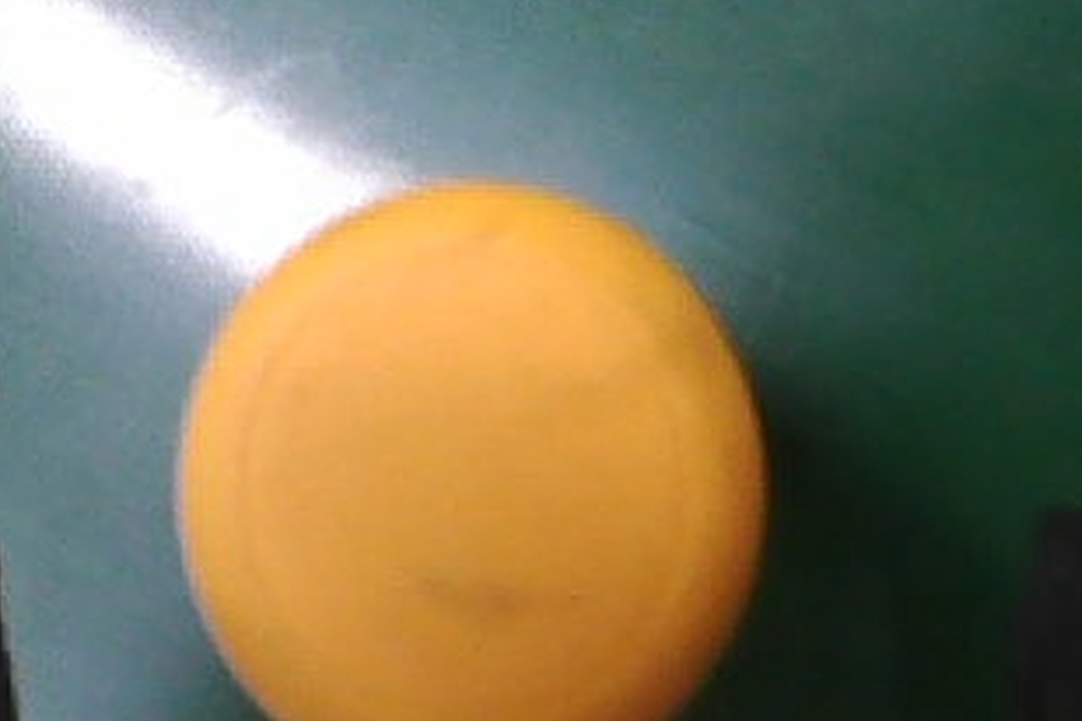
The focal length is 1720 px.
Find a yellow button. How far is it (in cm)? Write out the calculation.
Position in the image: (470, 456)
Opposite edges: (209, 626), (738, 361)
Size in the image = √((738 - 209)² + (626 - 361)²) = 592 px
Actual size ≈ 4.2 cm
Distance from the camera = focal length · actual size / size in the image = 1720 · 4.2 / 592 = 12.2 cm
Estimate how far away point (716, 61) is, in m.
0.185
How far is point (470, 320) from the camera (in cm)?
12.1
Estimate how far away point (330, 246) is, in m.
0.126
